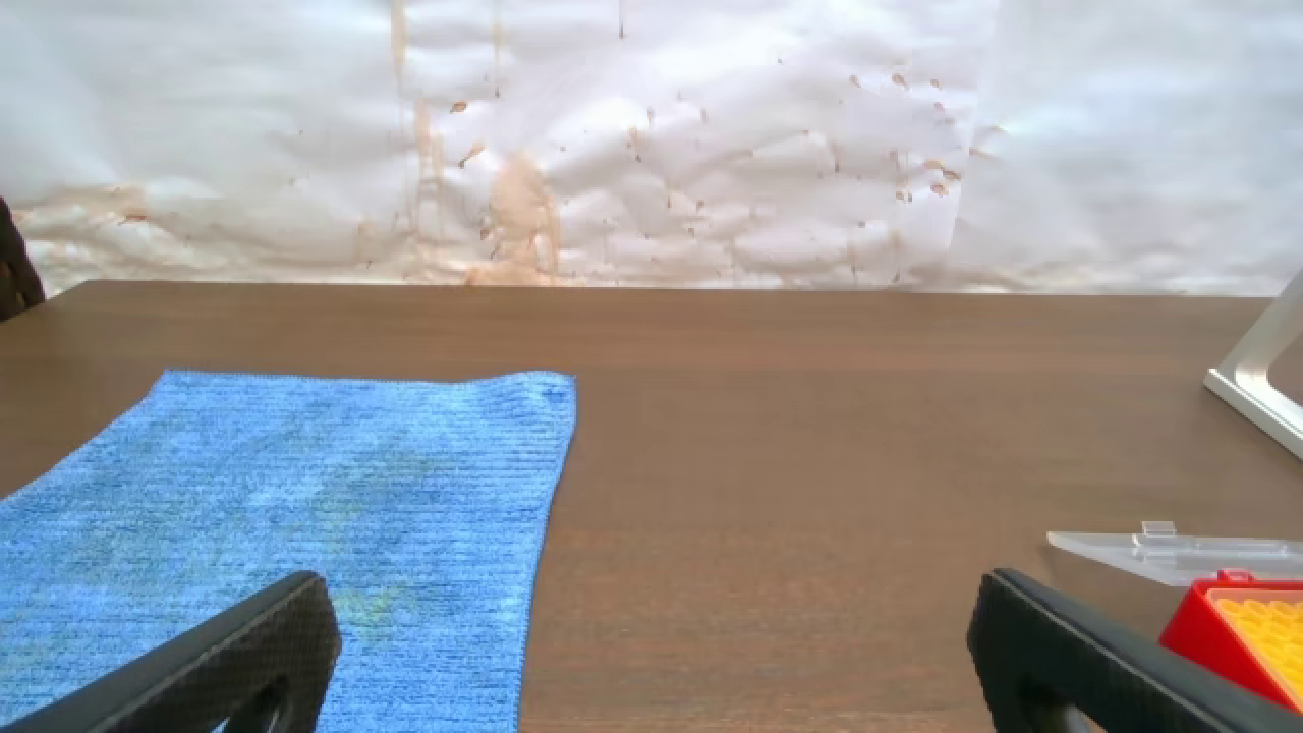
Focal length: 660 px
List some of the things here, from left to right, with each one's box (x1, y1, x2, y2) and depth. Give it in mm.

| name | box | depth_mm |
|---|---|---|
| blue cloth | [0, 373, 576, 731] | 358 |
| red and yellow box | [1160, 570, 1303, 713] | 240 |

